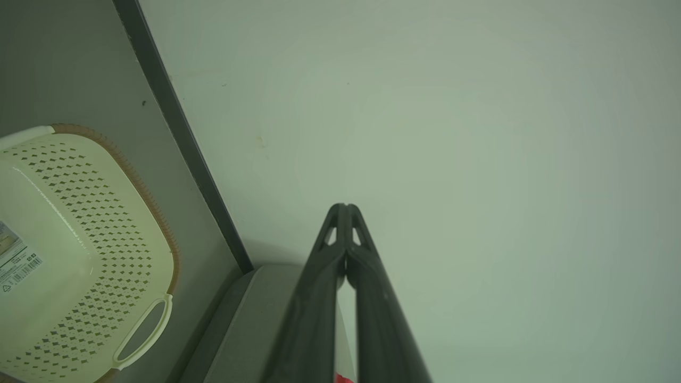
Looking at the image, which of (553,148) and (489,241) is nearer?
(553,148)

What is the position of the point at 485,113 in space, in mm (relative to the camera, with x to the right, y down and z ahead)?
(172, -109, 304)

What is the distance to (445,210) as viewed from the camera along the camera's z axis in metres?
0.379

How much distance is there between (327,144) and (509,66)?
0.235 metres

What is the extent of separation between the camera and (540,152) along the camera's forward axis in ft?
1.032

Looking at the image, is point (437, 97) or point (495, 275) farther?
point (495, 275)

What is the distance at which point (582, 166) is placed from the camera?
0.339 metres

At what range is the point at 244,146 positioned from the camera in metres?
0.399

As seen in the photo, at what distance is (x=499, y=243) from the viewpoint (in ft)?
1.274

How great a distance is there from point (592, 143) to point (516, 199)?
119 millimetres

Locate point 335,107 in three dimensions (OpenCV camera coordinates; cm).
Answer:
(-0.9, -12.8, 33.8)

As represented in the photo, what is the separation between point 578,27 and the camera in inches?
10.51

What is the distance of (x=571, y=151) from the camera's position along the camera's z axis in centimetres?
32.8

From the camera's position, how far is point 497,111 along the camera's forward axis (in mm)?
300

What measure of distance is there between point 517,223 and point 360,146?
0.256 meters

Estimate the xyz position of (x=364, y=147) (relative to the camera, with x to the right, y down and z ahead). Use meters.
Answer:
(0.031, -0.078, 0.357)

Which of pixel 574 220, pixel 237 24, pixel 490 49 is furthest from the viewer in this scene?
pixel 574 220

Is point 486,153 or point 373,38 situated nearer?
point 373,38

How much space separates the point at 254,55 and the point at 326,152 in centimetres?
15.7

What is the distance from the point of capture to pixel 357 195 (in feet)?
1.302

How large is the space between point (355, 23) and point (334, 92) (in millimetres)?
79

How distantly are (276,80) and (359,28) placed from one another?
122mm

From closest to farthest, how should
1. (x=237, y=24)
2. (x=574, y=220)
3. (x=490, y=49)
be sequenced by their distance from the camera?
(x=490, y=49) < (x=237, y=24) < (x=574, y=220)
